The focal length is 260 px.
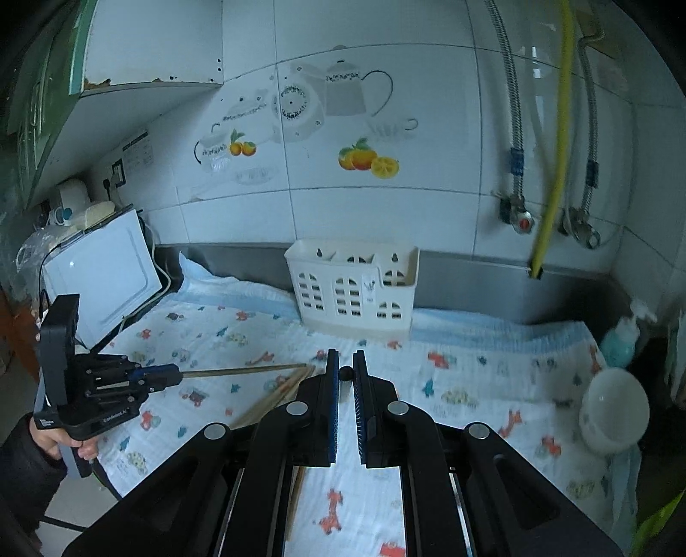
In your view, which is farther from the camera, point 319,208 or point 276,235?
point 276,235

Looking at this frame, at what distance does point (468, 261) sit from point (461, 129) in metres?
0.214

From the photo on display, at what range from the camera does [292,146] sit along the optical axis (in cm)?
40.6

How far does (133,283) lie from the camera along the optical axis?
0.529m

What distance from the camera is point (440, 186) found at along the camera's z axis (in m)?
0.373

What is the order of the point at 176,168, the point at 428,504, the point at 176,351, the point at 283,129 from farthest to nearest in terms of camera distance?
1. the point at 176,168
2. the point at 176,351
3. the point at 283,129
4. the point at 428,504

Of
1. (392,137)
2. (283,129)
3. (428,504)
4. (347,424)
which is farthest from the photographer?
(283,129)

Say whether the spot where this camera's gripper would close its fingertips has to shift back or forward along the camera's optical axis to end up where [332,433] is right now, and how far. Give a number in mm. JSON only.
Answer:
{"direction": "back", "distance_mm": 57}

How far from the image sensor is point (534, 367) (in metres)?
0.320

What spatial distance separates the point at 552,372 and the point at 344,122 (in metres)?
0.519

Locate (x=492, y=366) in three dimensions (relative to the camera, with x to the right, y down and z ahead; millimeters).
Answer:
(229, 114, 342)

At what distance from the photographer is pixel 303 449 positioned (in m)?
0.067

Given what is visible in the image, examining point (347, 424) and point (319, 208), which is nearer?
point (347, 424)

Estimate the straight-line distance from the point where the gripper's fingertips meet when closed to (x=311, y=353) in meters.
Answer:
0.291

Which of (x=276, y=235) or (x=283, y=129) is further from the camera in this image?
(x=276, y=235)

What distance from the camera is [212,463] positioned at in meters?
0.053

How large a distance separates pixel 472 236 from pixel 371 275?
199 mm

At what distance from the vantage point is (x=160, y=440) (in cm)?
26.3

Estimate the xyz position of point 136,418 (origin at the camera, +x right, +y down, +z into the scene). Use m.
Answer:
(-0.322, 0.200, 0.285)

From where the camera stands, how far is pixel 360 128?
36.1 centimetres

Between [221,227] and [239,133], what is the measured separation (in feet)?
0.723

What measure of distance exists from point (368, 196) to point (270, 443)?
1.362 ft

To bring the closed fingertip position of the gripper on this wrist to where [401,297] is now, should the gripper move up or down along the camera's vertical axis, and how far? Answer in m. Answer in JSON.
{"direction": "up", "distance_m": 0.029}

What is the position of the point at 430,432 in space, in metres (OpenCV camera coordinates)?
(0.025, 0.040, 0.065)

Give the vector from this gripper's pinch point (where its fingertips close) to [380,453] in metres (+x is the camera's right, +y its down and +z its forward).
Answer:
(0.010, 0.010, -0.064)

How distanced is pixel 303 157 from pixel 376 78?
0.187m

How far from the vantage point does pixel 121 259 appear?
1.591ft
